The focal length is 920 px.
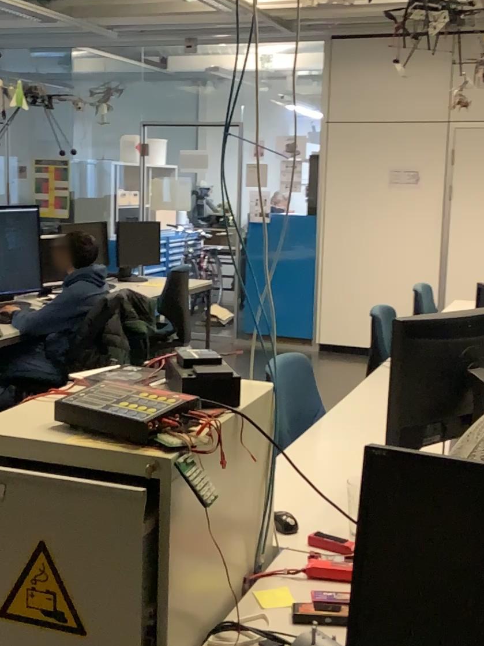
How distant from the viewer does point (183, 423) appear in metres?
1.67

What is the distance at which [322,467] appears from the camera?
263 centimetres

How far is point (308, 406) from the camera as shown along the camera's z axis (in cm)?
328

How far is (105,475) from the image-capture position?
153cm

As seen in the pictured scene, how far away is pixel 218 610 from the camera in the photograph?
5.90 feet

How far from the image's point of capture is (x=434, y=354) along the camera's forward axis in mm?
2417

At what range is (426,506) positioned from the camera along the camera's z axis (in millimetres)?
1374

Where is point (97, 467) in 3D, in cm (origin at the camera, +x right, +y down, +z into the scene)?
(-24, 24, 153)

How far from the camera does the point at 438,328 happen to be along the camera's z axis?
2.42 meters

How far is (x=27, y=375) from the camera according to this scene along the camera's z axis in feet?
14.8

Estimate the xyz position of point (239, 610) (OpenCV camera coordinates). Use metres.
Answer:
(0.00, 0.56, 1.82)
